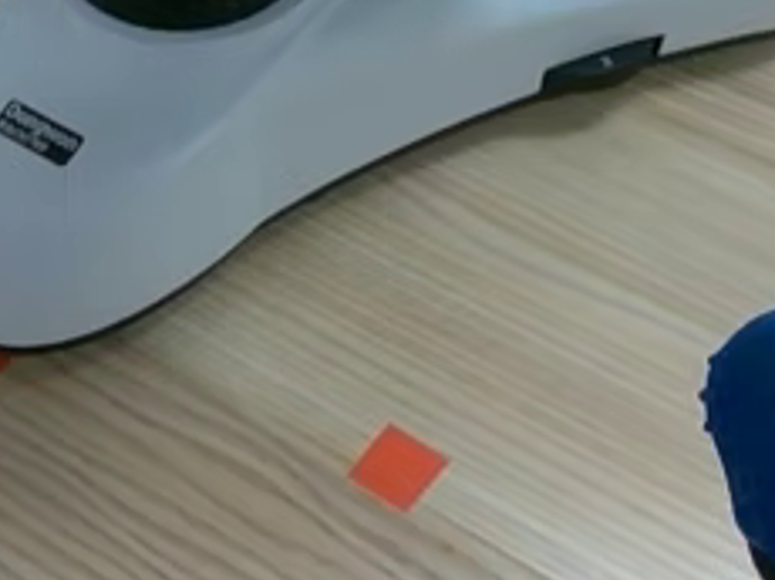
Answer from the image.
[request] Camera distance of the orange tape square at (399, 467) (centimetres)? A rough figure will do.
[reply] 35
